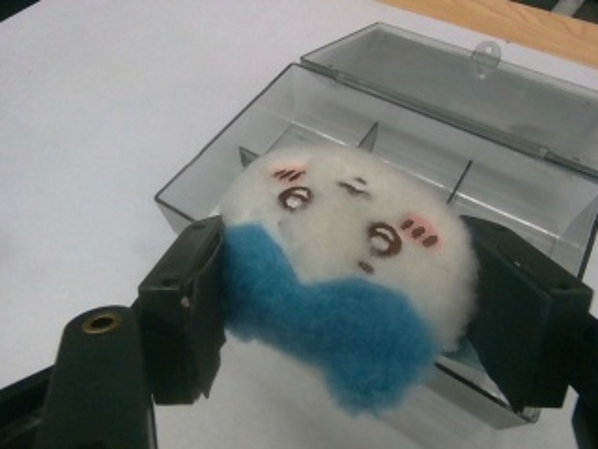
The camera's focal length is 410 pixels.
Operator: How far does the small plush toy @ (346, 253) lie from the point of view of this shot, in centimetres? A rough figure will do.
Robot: Looks like 7 centimetres.
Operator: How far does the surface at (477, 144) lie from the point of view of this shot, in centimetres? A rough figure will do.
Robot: Looks like 22 centimetres.
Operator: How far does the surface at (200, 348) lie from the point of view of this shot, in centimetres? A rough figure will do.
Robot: Looks like 7 centimetres.
